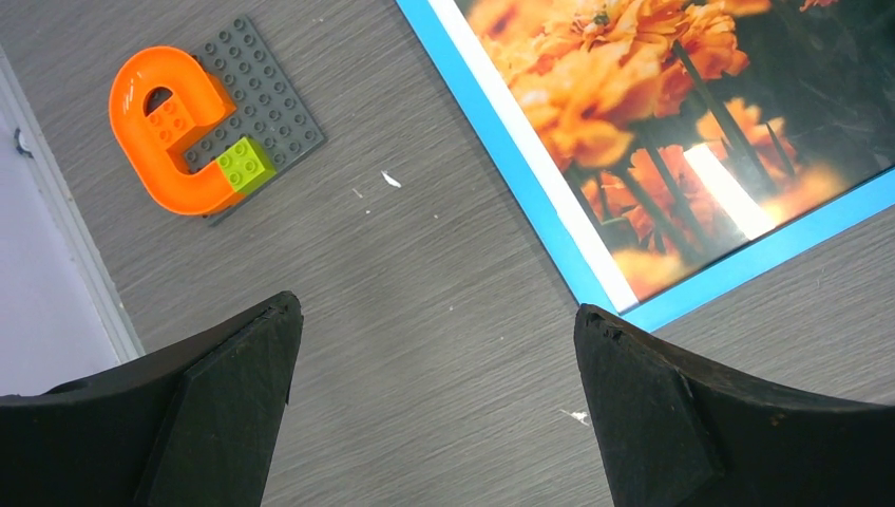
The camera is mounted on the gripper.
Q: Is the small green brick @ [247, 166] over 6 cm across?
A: No.
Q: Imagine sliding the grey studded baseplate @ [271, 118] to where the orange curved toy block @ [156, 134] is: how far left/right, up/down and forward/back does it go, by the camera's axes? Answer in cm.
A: 9.3 left, then 1.3 down, then 0.1 back
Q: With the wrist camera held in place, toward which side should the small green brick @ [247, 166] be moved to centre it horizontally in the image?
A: right
